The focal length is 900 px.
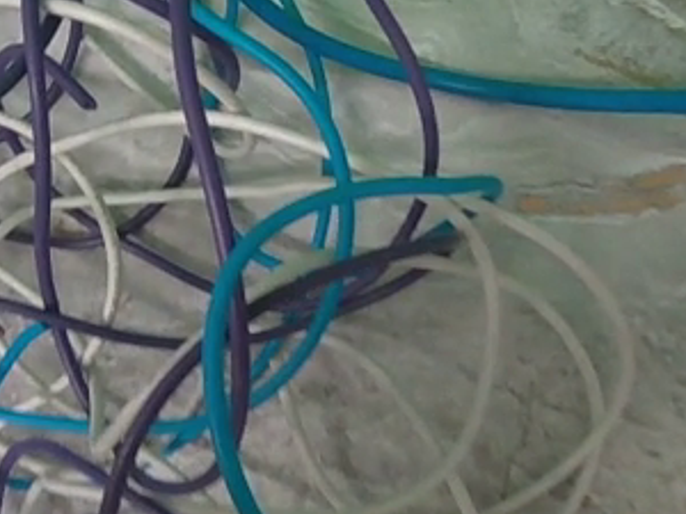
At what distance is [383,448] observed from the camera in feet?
0.424

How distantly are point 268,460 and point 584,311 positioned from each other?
0.051 meters

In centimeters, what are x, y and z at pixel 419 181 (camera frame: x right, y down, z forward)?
(1.0, -1.0, 12.3)

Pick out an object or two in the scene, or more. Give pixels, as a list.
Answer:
- cables [218, 357]

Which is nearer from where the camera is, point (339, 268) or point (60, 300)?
point (339, 268)

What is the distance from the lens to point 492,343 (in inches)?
4.37

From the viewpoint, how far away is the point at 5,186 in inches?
5.90

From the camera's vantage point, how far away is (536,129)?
12.7 cm

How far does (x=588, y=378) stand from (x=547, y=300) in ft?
0.045

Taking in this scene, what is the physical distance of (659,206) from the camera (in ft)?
0.400

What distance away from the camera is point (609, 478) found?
0.121 m

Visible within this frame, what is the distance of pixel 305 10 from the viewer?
0.452 ft

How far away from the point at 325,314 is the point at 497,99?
0.127 ft

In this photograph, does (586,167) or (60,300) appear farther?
(60,300)

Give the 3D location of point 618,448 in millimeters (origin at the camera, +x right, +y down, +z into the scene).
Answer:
(38, 26, 121)

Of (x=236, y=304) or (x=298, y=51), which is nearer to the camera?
(x=236, y=304)

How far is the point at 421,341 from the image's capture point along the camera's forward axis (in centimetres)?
12.9

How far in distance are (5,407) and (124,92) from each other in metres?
0.054
